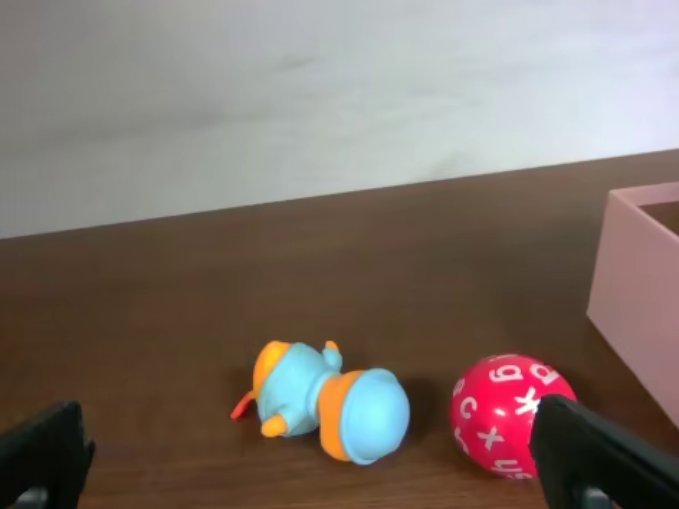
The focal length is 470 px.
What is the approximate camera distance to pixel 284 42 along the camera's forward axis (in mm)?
535

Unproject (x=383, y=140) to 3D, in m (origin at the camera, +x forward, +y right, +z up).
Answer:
(0.591, 0.054, 0.144)

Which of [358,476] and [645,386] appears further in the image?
[645,386]

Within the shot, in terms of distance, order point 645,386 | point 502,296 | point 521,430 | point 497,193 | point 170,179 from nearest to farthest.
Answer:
point 521,430, point 645,386, point 502,296, point 497,193, point 170,179

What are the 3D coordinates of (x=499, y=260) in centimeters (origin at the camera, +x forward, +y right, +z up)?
(43.5, 14.6, -0.6)

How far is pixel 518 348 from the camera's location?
0.34 m

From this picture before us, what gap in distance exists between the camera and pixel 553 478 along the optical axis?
90 millimetres

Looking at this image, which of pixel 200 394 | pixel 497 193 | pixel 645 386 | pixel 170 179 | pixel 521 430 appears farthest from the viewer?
pixel 170 179

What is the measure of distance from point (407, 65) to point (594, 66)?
218mm

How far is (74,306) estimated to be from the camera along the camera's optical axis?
46.3cm

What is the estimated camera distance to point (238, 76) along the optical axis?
1.807 feet

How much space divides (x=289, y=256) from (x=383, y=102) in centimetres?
22.8

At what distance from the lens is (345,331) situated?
0.38 meters

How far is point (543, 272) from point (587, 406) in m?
0.15

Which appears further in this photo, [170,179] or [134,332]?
[170,179]

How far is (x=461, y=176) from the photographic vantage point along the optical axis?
0.61 metres

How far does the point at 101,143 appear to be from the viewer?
582mm

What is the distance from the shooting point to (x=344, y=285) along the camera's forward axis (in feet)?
1.43

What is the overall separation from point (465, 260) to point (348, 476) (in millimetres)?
241

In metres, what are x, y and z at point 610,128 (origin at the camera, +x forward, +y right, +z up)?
(0.593, 0.335, 0.156)

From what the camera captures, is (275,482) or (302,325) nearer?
(275,482)

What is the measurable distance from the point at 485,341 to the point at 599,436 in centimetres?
28.2

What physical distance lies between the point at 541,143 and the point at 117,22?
52.9cm
